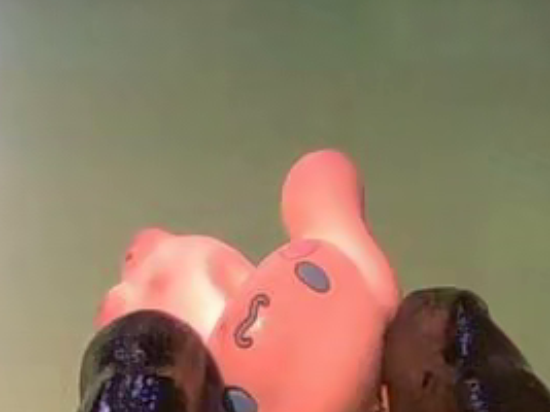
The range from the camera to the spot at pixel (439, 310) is 0.090 m.
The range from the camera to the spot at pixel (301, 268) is 0.102 m.
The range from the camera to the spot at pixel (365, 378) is 0.096 m.
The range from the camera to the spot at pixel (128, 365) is 0.080 m.
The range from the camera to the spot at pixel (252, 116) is 0.333 m.
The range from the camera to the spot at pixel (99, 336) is 0.089 m.
